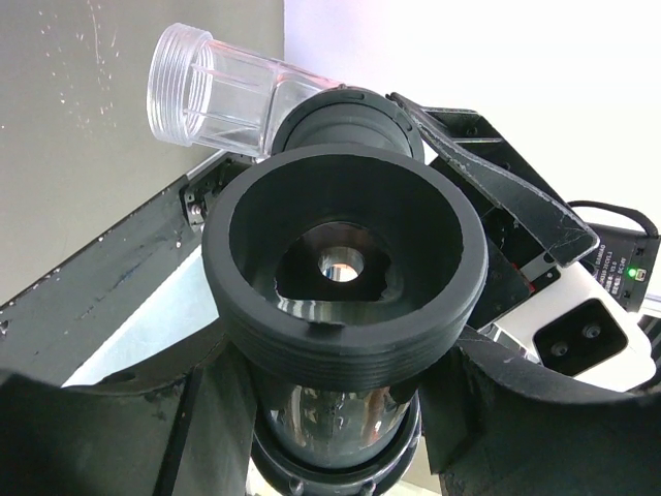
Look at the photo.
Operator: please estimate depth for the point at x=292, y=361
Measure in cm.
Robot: 7.2 cm
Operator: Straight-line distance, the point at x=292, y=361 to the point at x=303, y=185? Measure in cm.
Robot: 4.8 cm
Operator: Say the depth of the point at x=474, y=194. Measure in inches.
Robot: 9.4 in
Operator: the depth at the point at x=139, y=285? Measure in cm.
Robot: 48.5 cm
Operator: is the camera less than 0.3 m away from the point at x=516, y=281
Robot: Yes
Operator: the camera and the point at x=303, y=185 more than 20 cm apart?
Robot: No
